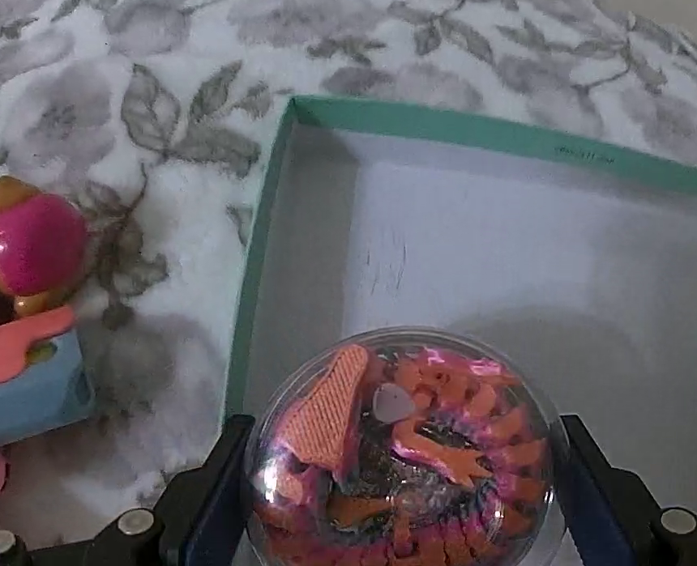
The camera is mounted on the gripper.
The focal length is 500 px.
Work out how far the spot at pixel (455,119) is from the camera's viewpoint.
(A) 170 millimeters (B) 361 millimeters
A
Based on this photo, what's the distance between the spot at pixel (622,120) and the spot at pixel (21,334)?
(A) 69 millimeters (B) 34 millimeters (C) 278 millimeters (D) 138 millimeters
C
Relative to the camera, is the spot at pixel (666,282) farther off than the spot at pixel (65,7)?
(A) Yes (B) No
B
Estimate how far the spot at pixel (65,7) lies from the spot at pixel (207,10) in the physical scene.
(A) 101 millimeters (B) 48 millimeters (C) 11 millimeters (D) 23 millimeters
A
